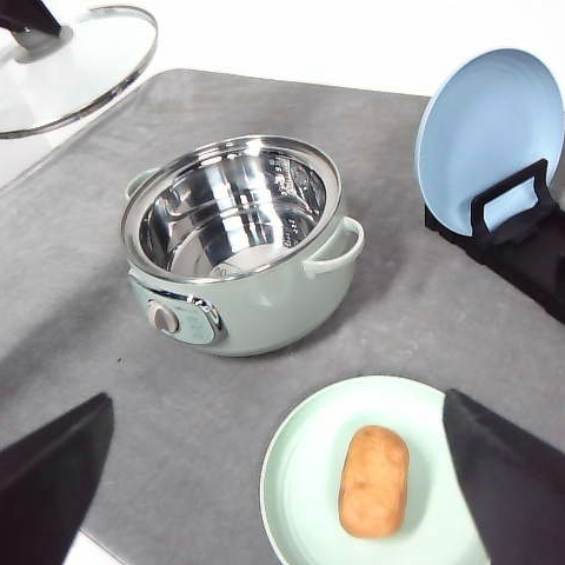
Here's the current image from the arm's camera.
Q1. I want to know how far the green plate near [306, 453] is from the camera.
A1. Approx. 483 mm

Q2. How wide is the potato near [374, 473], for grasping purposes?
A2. Approx. 49 mm

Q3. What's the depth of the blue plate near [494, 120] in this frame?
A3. Approx. 600 mm

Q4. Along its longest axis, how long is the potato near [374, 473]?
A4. Approx. 84 mm

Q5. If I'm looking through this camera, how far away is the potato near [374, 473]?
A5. Approx. 413 mm

